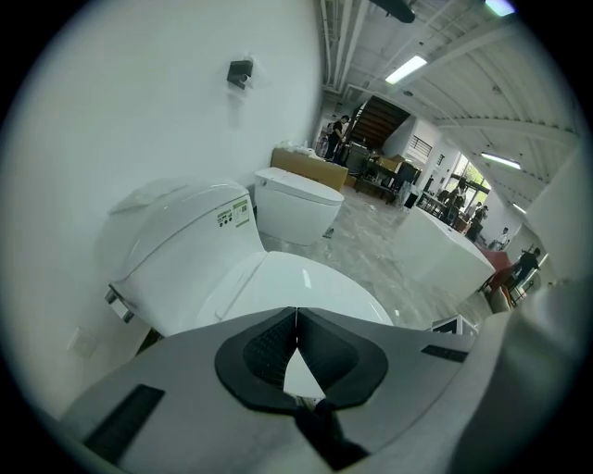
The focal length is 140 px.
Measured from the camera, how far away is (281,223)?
1.124 m

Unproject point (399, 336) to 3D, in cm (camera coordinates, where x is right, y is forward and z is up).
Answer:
(5.3, 5.3, -5.1)

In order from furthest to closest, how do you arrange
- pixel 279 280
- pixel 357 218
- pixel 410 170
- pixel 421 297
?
pixel 410 170
pixel 357 218
pixel 421 297
pixel 279 280

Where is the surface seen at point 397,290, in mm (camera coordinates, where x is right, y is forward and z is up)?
(902, 1052, -476)

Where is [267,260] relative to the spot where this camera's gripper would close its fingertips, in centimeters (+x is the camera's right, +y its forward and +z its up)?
(-9.1, 28.3, -1.3)

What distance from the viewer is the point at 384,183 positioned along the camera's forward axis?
11.763 ft

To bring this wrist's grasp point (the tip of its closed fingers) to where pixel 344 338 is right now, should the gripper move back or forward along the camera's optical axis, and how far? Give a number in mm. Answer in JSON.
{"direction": "back", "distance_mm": 50}

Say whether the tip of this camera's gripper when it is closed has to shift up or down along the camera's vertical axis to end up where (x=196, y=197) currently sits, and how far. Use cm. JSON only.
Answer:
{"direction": "up", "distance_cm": 13.2}

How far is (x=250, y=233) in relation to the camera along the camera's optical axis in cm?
44.5

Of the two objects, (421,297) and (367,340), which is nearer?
(367,340)

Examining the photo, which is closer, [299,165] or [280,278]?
[280,278]

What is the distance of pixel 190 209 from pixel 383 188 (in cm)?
446.6

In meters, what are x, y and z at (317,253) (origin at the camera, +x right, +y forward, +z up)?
(0.182, 1.191, -0.137)

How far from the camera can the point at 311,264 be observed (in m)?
0.439

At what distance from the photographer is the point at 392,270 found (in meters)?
1.260

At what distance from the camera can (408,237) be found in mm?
1463

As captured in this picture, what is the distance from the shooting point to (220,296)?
1.116 ft

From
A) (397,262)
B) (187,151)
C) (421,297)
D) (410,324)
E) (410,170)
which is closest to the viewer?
(187,151)

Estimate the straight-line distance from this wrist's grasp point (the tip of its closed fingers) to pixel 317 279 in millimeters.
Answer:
305

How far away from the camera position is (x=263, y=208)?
1081 mm

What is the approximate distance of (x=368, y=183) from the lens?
140.06 inches

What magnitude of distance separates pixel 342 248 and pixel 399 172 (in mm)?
3835

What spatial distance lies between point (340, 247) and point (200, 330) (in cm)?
137.8

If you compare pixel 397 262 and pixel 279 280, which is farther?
pixel 397 262

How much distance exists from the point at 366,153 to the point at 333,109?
6.848 feet

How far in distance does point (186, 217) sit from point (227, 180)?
0.160 metres

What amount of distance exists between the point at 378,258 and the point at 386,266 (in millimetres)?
117
